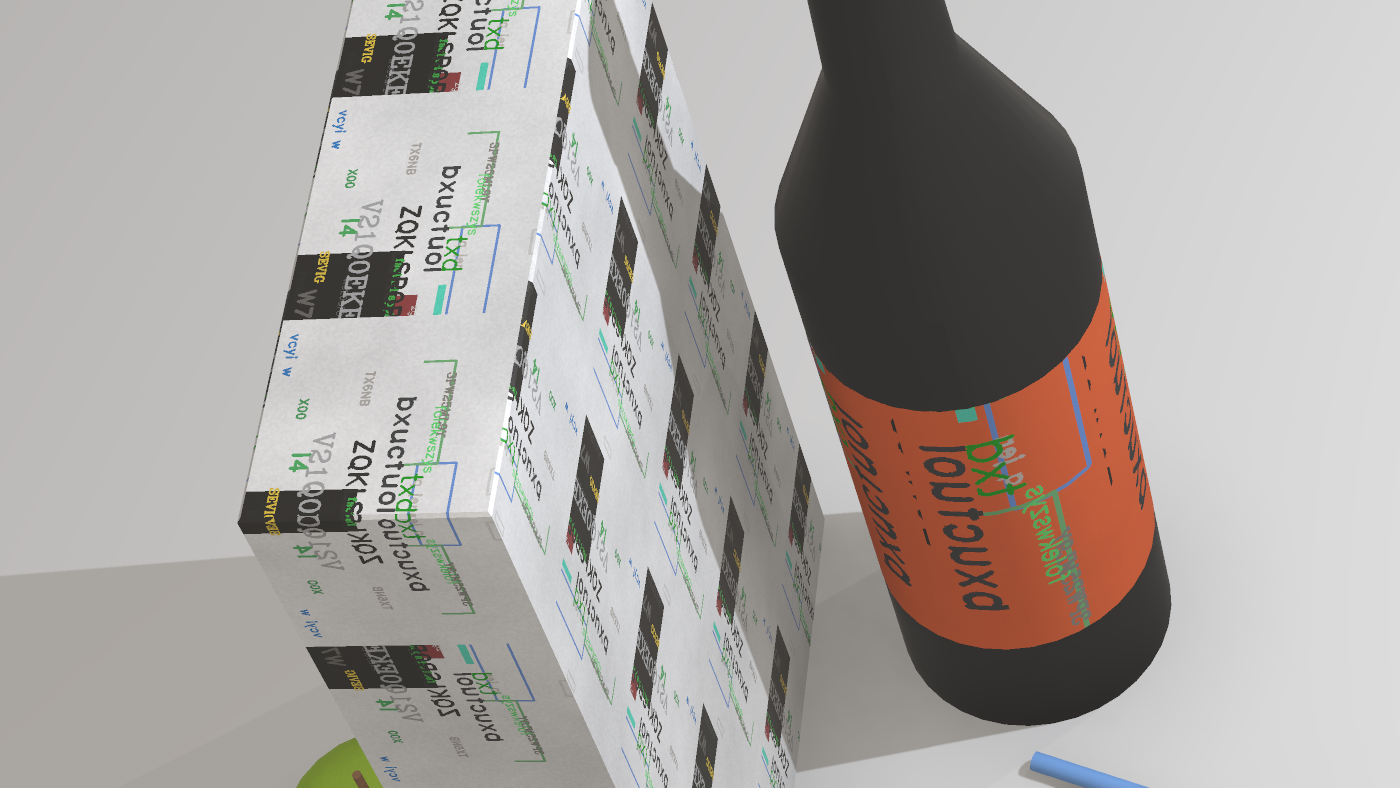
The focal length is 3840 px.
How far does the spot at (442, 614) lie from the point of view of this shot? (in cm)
82.3 centimetres, roughly.

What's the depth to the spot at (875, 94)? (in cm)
Depth: 87.8 centimetres.

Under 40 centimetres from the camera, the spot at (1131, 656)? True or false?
False

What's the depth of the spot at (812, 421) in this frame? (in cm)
Roughly 113.3 centimetres from the viewpoint.

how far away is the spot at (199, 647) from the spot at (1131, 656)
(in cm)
Close to 27.9 centimetres.

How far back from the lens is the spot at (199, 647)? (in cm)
The spot at (199, 647) sits about 113.3 centimetres away.

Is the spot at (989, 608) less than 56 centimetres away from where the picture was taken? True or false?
False

